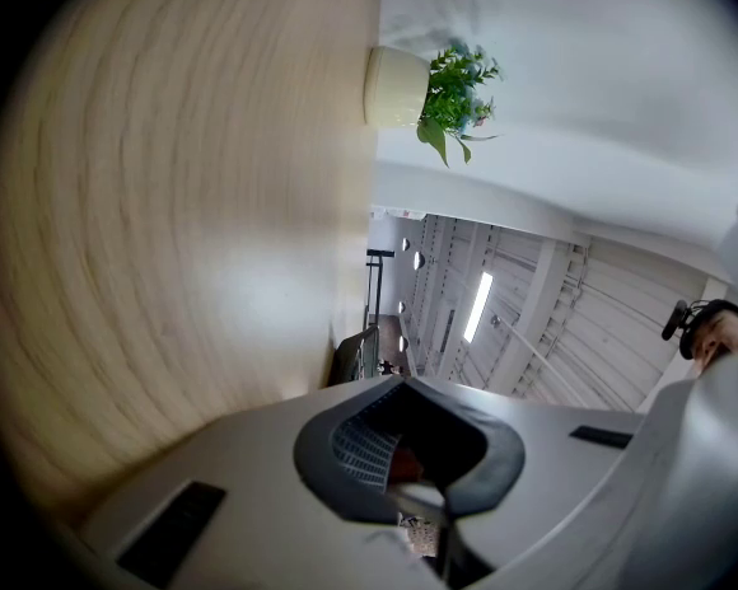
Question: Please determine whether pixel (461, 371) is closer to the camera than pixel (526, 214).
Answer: Nope.

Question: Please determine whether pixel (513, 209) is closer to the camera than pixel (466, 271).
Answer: Yep.

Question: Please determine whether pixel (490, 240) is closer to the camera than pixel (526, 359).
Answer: Nope.

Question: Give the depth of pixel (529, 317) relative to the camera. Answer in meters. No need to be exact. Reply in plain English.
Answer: Pixel (529, 317) lies at roughly 1.8 meters from the camera.

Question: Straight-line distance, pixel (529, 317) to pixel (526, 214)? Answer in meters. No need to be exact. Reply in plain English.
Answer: Taking depth into account, pixel (529, 317) and pixel (526, 214) are 1.3 meters apart.

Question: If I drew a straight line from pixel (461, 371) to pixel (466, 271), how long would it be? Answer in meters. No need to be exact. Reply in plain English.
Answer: Straight-line distance, pixel (461, 371) to pixel (466, 271): 2.4 meters.

